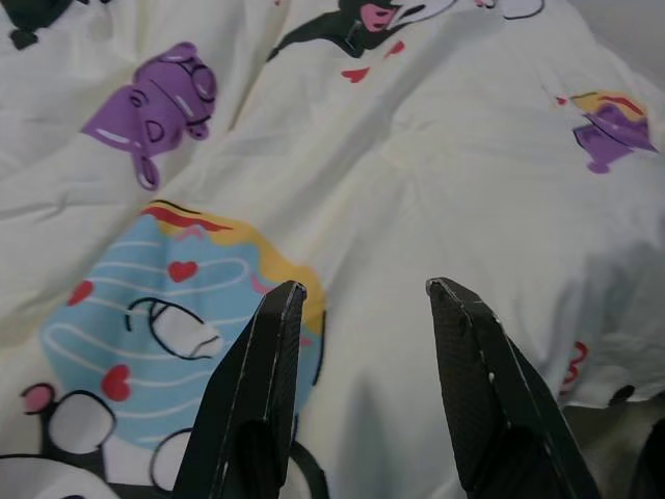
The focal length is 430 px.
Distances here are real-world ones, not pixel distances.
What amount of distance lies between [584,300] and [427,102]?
192 mm

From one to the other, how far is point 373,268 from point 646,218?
167 millimetres

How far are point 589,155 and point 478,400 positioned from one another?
0.27 metres

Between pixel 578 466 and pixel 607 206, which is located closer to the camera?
pixel 578 466

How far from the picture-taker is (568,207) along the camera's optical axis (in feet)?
0.84

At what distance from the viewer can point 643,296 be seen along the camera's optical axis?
24.5 centimetres

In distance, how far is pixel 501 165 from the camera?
283 mm

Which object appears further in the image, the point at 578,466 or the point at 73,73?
the point at 73,73

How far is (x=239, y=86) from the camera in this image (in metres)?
0.39

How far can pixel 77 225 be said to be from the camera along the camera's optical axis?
27.0 centimetres

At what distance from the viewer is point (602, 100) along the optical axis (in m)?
0.33

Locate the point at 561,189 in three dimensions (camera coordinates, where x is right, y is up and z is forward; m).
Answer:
(0.140, 0.038, 0.265)

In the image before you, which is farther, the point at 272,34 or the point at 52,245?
the point at 272,34

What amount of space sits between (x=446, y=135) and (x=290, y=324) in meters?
0.26

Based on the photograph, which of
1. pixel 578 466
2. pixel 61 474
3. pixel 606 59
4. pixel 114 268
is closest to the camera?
pixel 578 466

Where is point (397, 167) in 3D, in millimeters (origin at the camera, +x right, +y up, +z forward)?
(44, 58, 301)

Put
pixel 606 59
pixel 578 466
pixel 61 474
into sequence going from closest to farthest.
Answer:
pixel 578 466 → pixel 61 474 → pixel 606 59

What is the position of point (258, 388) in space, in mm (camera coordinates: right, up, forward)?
(-13, -24, 74)

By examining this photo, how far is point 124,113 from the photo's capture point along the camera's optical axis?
1.005 feet

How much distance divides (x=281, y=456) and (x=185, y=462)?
19mm

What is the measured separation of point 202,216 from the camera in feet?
0.88

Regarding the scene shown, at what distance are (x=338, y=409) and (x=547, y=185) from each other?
0.19 m

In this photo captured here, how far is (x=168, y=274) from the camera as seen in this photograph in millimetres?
236
